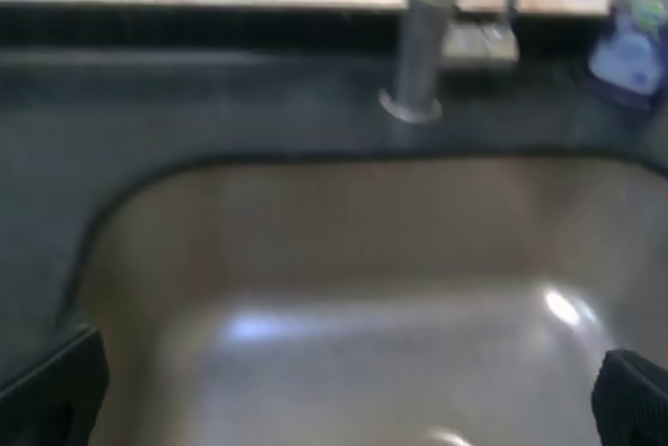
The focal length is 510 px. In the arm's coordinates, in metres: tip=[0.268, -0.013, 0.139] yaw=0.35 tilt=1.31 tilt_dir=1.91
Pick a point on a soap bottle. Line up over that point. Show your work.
Soap bottle: pixel (645, 31)
Where the gripper would land: below the image
Gap right in the image ≈ 0.238 m
Gap up in the image ≈ 0.341 m
Image right, in the arm's axes = (cos(yaw), sin(yaw)) = (cos(0.35), sin(0.35)) = (0.939, 0.343)
Image up, in the arm's axes = (-sin(yaw), cos(yaw)) = (-0.343, 0.939)
Move = gap right × image right + gap up × image up = 0.238 × (0.939, 0.343) + 0.341 × (-0.343, 0.939) = (0.107, 0.402) m
Target = tip + move = (0.268, -0.013) + (0.107, 0.402) = (0.375, 0.389) m
Length of the move = √(0.107² + 0.402²) = 0.416 m
Lined up already (within 0.02 m)? 0.416 ≥ 0.02, so no
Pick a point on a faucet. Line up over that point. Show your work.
Faucet: pixel (425, 13)
Where the gripper would land: below the image
Gap right in the image ≈ 0.050 m
Gap up in the image ≈ 0.292 m
Image right, in the arm's axes = (cos(yaw), sin(yaw)) = (cos(0.35), sin(0.35)) = (0.939, 0.343)
Image up, in the arm's axes = (-sin(yaw), cos(yaw)) = (-0.343, 0.939)
Move = gap right × image right + gap up × image up = 0.050 × (0.939, 0.343) + 0.292 × (-0.343, 0.939) = (-0.053, 0.291) m
Target = tip + move = (0.268, -0.013) + (-0.053, 0.291) = (0.215, 0.278) m
Length of the move = √((-0.053)² + 0.291²) = 0.296 m
Lined up already (within 0.02 m)? 0.296 ≥ 0.02, so no
